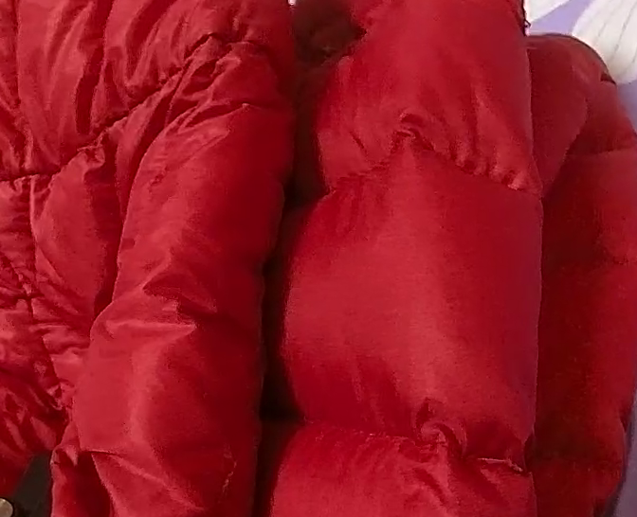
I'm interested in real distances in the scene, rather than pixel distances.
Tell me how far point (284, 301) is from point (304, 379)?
11mm

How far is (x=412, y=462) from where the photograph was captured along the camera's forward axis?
0.061m

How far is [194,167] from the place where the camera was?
8.2 centimetres

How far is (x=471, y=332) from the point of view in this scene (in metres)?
0.064

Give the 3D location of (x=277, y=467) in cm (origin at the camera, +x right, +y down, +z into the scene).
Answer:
(-0.5, 2.8, 7.5)

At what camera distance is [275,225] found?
86 mm

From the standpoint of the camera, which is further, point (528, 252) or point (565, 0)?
point (565, 0)

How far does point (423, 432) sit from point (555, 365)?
0.122 feet

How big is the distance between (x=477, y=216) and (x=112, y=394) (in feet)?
0.168

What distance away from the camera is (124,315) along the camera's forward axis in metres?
0.076

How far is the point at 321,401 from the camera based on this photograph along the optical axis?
0.075 m

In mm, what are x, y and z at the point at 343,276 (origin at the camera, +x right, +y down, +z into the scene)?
(3, 2, 75)

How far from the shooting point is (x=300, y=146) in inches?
3.59

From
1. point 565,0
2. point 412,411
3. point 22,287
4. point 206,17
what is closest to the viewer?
point 412,411

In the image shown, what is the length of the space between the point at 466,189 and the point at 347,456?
0.036m

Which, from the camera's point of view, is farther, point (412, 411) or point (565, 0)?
point (565, 0)

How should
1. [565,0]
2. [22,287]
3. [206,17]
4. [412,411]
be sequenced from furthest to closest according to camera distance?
1. [565,0]
2. [22,287]
3. [206,17]
4. [412,411]

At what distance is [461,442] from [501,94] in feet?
0.152

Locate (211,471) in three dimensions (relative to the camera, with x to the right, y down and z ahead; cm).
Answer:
(-1.3, 2.6, 6.9)

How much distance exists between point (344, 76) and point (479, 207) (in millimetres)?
33

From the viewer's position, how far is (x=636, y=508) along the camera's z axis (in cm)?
10.6

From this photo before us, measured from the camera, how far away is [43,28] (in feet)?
0.337
